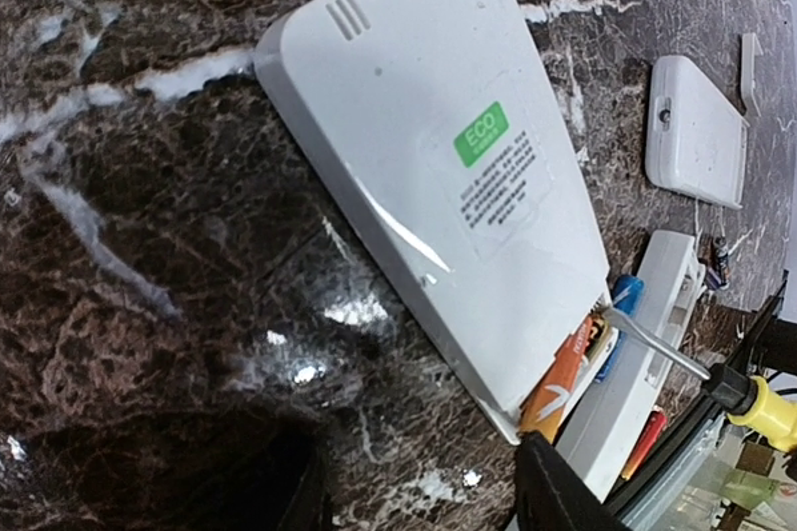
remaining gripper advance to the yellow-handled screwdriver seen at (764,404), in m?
0.016 meters or so.
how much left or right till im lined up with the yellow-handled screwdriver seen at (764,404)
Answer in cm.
Roughly 11.8 centimeters to the right for the yellow-handled screwdriver seen at (764,404).
